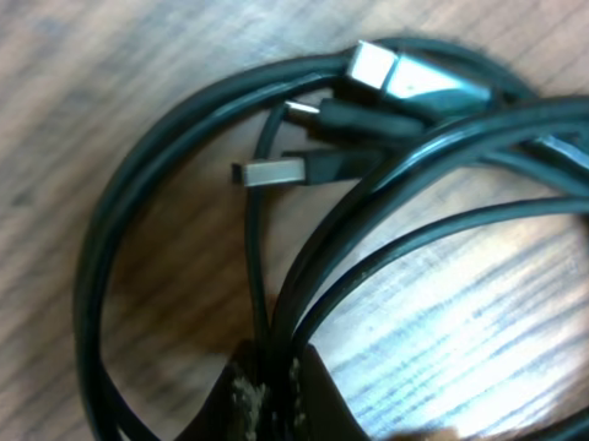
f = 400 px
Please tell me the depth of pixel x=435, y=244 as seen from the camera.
About 103 mm
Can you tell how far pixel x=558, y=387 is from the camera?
About 114 mm
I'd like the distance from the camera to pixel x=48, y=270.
About 96 mm
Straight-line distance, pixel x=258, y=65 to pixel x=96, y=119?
About 39 mm
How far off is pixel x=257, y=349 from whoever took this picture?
About 94 mm
